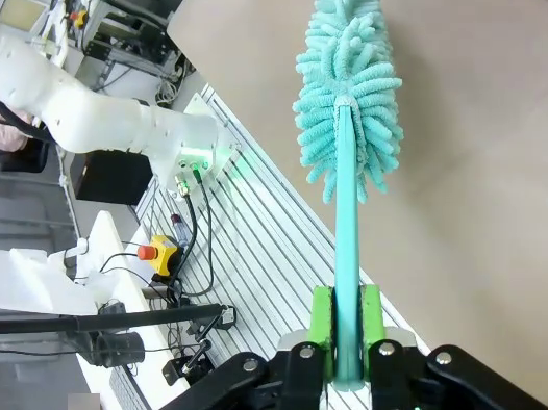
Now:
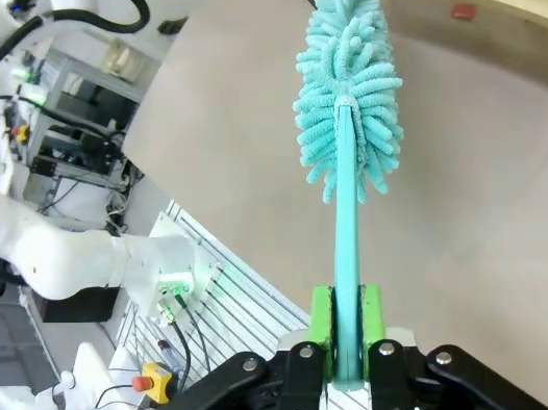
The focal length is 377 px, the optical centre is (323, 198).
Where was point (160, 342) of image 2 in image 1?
[174, 216]
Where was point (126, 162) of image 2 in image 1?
[180, 55]
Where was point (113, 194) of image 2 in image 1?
[163, 83]
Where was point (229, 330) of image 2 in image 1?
[238, 211]
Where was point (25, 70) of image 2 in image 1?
out of view
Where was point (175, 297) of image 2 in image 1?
[193, 171]
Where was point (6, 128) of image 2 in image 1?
[65, 14]
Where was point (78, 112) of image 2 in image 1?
[140, 3]
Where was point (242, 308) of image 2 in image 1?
[251, 190]
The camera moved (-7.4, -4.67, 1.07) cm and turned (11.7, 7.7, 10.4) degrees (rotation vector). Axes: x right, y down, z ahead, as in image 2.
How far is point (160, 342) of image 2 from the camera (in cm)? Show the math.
In image 1: (174, 216)
Lens distortion: too large to triangulate
Depth ~ 79.3 cm
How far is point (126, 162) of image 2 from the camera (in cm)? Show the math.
In image 1: (180, 55)
Lens distortion: too large to triangulate
Depth ~ 208.4 cm
